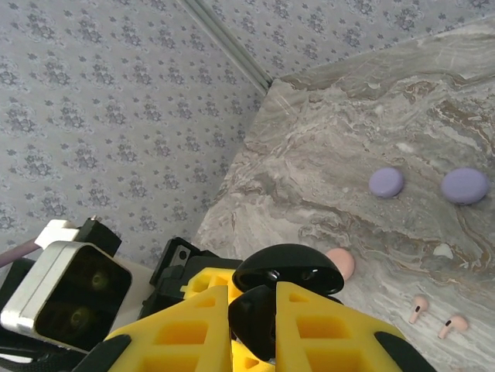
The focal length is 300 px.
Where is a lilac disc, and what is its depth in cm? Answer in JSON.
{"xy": [465, 186], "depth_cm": 37.4}
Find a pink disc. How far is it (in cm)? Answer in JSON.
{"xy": [341, 257], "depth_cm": 43.8}
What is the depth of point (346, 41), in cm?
68.7
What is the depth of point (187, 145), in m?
0.794
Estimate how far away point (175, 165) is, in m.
0.778
